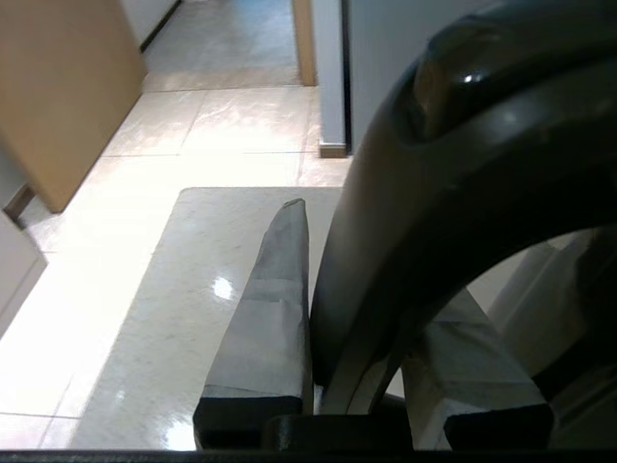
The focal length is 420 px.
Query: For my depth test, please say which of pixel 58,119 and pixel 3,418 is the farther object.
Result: pixel 58,119
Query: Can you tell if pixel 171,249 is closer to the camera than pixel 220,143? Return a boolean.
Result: True
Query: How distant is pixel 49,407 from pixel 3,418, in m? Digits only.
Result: 0.13
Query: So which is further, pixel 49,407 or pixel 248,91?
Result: pixel 248,91
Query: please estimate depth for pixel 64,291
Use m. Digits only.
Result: 1.53
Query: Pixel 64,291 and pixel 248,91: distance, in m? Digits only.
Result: 1.52
